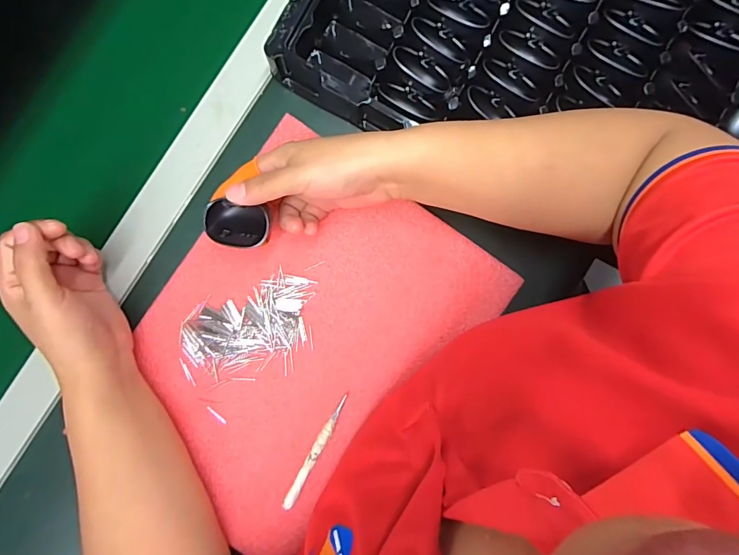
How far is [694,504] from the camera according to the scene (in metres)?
0.15

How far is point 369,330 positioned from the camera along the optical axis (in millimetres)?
398

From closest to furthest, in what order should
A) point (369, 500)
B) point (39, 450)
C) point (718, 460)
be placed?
point (718, 460) → point (369, 500) → point (39, 450)

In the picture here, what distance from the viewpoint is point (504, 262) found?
0.40m

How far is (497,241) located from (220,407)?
0.954ft

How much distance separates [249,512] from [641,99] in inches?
19.86

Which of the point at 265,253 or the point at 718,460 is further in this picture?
the point at 265,253

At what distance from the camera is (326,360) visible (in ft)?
1.30

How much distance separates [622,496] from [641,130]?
23.8 centimetres

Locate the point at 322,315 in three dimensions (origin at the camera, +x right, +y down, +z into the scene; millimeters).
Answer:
(-42, 34, 397)

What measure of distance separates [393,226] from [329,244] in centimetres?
6.1

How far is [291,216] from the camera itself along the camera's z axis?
0.36 m

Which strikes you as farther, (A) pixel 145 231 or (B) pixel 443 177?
(A) pixel 145 231

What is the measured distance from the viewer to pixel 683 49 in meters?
0.36

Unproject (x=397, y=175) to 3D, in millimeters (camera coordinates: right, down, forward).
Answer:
(21, -75, 314)

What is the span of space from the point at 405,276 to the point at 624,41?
0.945 feet

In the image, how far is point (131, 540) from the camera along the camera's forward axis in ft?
1.13

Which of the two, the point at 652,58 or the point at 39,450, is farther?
the point at 39,450

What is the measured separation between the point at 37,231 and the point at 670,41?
536 millimetres

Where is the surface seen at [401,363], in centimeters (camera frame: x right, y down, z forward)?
(3.0, 7.7, 39.7)

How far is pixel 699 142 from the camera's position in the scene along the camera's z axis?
281 millimetres

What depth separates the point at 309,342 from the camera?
0.40 metres

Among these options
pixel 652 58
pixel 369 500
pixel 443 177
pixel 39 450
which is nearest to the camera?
pixel 369 500
